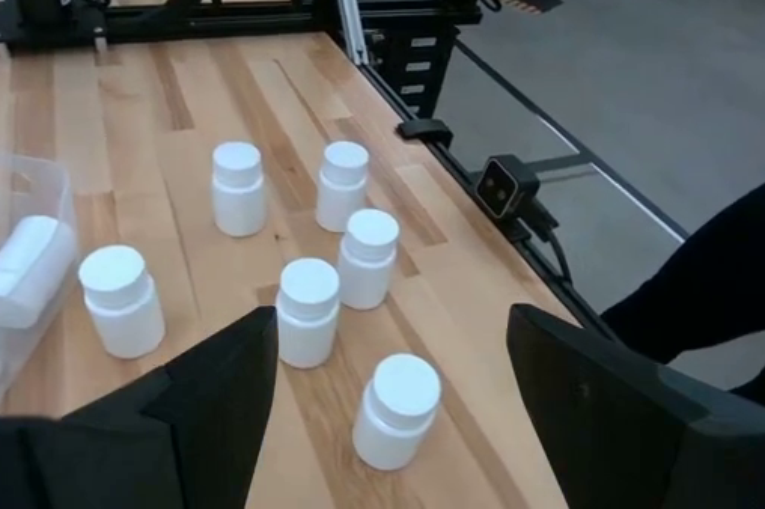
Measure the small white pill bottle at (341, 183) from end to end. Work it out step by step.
Actual size ≈ 7.7 cm
Endpoints: (338, 231), (345, 141)
Apparent size = sqrt((345 - 338)^2 + (231 - 141)^2) = 90 px
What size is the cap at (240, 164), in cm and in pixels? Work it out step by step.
Actual size ≈ 3.3 cm
Endpoints: (214, 164), (259, 164)
Apparent size = 259 - 214 = 45 px
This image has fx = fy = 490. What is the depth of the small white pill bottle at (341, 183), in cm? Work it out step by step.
Distance = focal length * actual size / apparent size = 490 * 7.7 / 90 = 41.9 cm
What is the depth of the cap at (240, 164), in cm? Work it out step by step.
Distance = focal length * actual size / apparent size = 490 * 3.3 / 45 = 35.9 cm
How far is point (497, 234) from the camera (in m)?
0.450
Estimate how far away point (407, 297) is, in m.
0.384
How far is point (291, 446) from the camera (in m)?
0.292
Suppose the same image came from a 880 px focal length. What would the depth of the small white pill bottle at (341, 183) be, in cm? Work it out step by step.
Distance = focal length * actual size / apparent size = 880 * 7.7 / 90 = 75.3 cm
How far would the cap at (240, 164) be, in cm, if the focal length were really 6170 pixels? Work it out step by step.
Distance = focal length * actual size / apparent size = 6170 * 3.3 / 45 = 452.5 cm
